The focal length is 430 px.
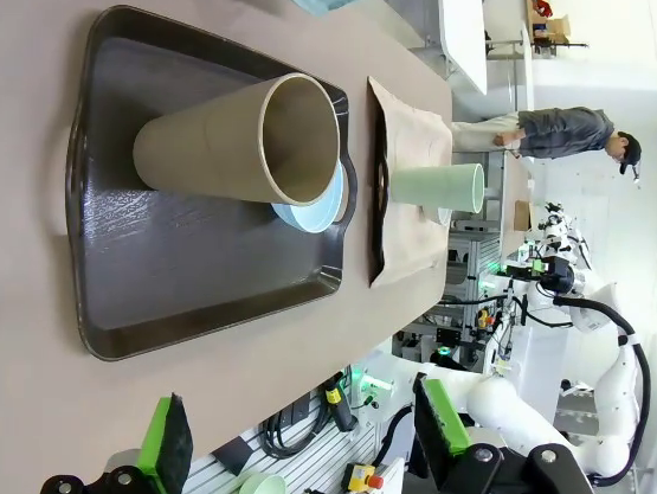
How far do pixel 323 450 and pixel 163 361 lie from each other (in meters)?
0.705

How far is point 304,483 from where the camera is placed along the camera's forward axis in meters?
0.899

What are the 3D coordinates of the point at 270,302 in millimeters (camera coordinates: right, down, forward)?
(-68, 65, 496)

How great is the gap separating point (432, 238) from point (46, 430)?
856 mm

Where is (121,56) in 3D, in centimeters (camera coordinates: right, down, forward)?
(-17.5, -16.1, 30.9)

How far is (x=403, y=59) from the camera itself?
79.8cm

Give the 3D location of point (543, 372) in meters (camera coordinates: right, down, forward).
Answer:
(1.238, 0.718, 2.188)

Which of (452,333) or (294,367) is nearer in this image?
(294,367)

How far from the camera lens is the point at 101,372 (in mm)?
325

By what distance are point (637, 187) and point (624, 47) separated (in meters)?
1.420

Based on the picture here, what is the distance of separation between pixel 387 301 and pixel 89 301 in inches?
24.11

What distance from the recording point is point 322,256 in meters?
0.606

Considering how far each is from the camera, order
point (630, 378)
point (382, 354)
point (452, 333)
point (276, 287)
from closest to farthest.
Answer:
point (276, 287) → point (630, 378) → point (382, 354) → point (452, 333)

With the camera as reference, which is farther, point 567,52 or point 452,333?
point 567,52

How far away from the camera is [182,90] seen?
371mm

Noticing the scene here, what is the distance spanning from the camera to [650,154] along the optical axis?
341.0 cm

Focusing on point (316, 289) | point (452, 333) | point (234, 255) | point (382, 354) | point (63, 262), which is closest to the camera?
point (63, 262)

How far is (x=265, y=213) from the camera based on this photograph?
1.620 feet

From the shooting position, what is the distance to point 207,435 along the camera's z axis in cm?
44.2

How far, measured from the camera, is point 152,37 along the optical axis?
326 millimetres

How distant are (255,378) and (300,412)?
377mm

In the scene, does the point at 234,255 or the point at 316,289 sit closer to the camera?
the point at 234,255

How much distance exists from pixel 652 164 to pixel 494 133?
8.158 feet
